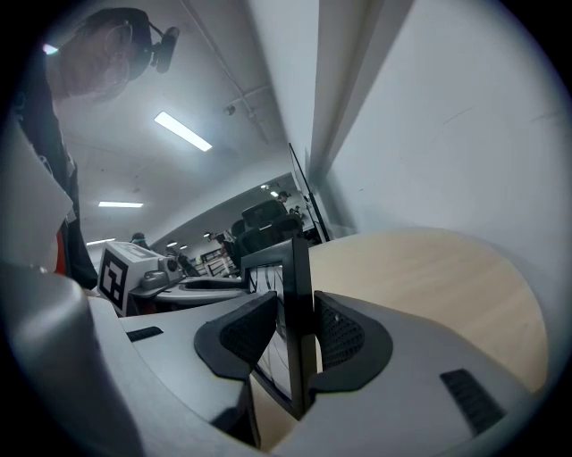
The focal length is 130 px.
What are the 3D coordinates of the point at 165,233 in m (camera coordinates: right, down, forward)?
(-4.370, 0.225, 3.843)

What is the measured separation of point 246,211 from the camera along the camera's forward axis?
948 millimetres

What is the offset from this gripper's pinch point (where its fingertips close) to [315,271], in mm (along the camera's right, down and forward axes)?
(112, 116, 381)

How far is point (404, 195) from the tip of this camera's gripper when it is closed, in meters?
0.615

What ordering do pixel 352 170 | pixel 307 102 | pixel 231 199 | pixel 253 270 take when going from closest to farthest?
pixel 253 270 < pixel 307 102 < pixel 352 170 < pixel 231 199

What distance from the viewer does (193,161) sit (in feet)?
9.092

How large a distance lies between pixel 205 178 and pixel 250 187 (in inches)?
56.99

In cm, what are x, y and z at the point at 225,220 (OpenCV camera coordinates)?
(-201.5, -20.2, 412.0)

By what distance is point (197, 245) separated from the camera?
4322mm

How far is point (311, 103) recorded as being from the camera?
56.7cm

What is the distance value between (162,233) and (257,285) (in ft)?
19.446

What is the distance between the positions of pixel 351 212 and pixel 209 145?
8.865 feet

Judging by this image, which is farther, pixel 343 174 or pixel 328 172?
pixel 328 172

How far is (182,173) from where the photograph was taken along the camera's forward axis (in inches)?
117.81

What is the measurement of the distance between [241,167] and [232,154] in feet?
1.464

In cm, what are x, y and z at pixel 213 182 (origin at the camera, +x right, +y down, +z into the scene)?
(-213.0, -127.2, 344.5)

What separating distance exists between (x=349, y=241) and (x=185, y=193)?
464.7cm

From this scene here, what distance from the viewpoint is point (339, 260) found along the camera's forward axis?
1.649ft

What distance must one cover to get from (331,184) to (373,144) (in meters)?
1.001

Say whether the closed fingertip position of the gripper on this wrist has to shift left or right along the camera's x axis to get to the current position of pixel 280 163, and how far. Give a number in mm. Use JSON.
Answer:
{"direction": "left", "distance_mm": 197}

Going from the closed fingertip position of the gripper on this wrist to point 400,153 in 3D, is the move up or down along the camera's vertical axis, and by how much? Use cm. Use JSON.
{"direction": "up", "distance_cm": 31.9}

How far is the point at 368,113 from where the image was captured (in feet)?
1.357

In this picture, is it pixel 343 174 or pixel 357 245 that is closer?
pixel 357 245

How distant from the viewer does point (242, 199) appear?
397.0 centimetres

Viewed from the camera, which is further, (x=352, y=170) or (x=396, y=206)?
(x=352, y=170)

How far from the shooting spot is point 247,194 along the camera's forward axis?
12.798 feet

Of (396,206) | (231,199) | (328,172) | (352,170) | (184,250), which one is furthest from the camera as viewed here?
(184,250)
